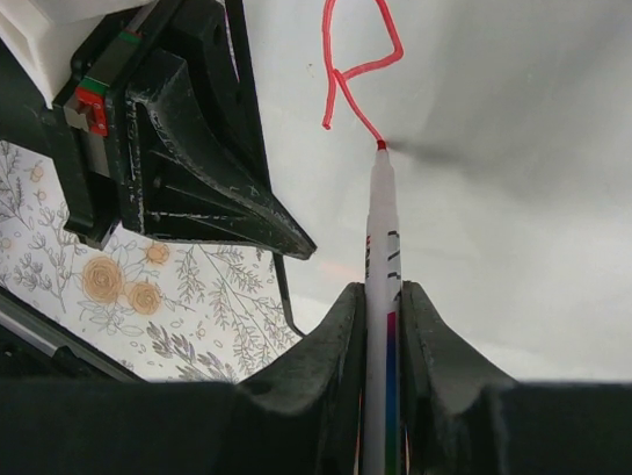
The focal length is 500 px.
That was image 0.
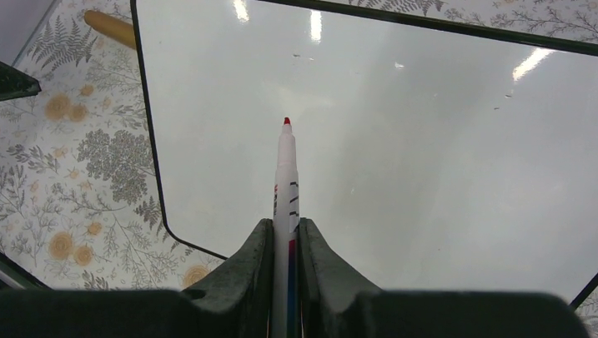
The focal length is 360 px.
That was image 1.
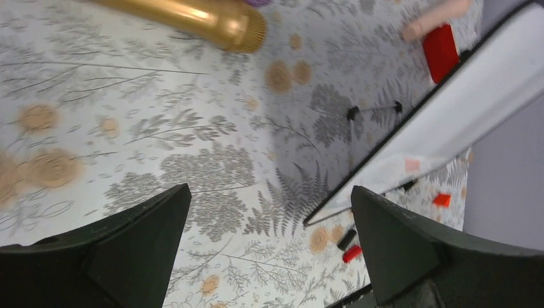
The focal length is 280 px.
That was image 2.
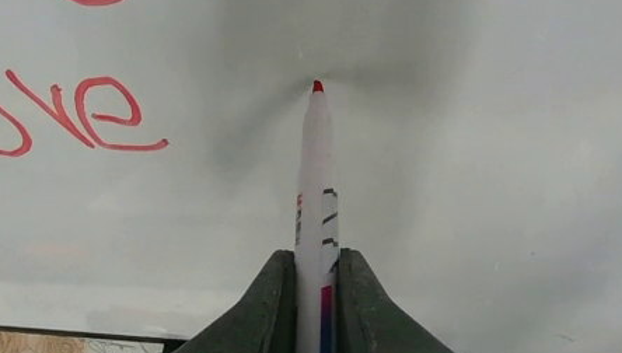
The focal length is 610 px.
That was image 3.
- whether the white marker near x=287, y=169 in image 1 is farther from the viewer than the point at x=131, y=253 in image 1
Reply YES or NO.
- NO
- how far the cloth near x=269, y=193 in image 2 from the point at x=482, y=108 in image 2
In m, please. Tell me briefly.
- Around 0.265m.
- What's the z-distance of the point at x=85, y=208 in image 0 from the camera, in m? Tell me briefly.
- Close to 0.212m.
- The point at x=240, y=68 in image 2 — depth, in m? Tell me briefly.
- 0.301m or so.
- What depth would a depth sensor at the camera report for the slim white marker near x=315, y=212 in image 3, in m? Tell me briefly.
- Roughly 0.141m.
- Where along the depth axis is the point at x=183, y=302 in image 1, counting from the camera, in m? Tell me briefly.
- About 0.037m from the camera.
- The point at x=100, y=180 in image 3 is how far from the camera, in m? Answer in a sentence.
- The point at x=100, y=180 in image 3 sits about 0.227m away.
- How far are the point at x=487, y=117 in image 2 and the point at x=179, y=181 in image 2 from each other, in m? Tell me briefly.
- Just about 0.410m.
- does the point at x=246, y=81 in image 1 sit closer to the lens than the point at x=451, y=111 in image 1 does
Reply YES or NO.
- NO
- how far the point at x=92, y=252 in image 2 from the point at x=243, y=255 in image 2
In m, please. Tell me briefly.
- Close to 0.269m.
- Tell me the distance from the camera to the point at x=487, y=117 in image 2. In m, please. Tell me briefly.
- Roughly 0.377m from the viewpoint.
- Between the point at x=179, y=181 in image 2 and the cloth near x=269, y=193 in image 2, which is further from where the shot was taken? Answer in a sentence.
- The cloth near x=269, y=193 in image 2 is more distant.
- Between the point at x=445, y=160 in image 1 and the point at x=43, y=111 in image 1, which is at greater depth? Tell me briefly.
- Farther: the point at x=43, y=111 in image 1
